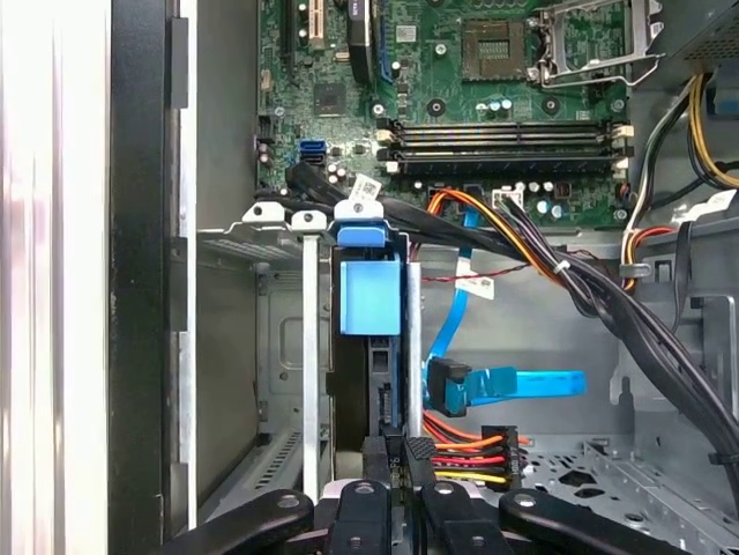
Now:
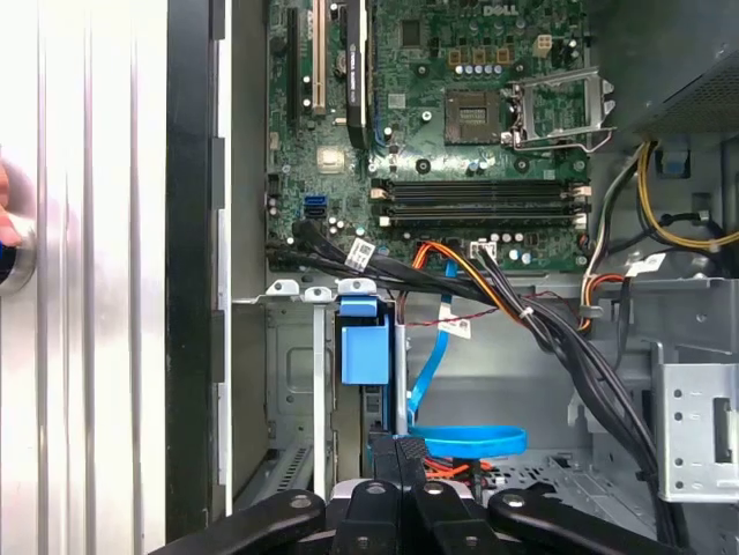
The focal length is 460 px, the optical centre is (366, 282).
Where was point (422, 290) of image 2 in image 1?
[436, 242]
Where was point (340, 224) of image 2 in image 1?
[340, 173]
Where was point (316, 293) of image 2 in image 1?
[307, 219]
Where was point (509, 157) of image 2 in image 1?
[536, 97]
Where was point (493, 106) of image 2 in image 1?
[517, 38]
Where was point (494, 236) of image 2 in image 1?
[520, 185]
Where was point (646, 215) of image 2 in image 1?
[700, 157]
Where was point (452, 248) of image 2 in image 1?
[471, 194]
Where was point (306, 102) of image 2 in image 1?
[302, 33]
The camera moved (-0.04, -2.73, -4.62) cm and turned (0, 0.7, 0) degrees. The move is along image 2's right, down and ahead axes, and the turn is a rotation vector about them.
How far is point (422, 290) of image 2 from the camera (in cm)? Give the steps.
Match in image 1: (436, 242)
Lens distortion: small
Without the rotation = (436, 242) rotated by (0, -0.7, 0) degrees = (430, 242)
Shift in y = 242 - 290 = -48 px
Pixels from centre = 242 - 282 = -40 px
Depth = (focal length * move down - pixels from centre * move ahead) / shift = (460 * (-2.73) - (-40) * (-4.62)) / (-48) = (-1255.8 - 184.8) / (-48) = -1440.6 / (-48) = 30.0 cm
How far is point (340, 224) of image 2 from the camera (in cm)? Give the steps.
Match in image 1: (340, 173)
Lens distortion: small
Without the rotation = (340, 173) rotated by (0, -0.7, 0) degrees = (334, 173)
Shift in y = 173 - 224 = -51 px
Pixels from centre = 173 - 282 = -109 px
Depth = (focal length * move down - pixels from centre * move ahead) / shift = (460 * (-2.73) - (-109) * (-4.62)) / (-51) = (-1255.8 - 503.58) / (-51) = -1759.38 / (-51) = 34.5 cm
